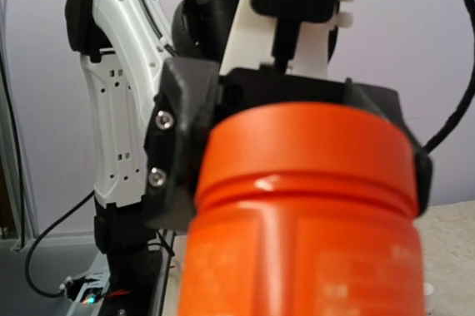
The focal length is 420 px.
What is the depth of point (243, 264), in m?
0.068
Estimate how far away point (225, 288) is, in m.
0.068
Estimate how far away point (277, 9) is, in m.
0.170
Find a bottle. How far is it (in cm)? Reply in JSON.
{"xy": [304, 252], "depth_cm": 6.7}
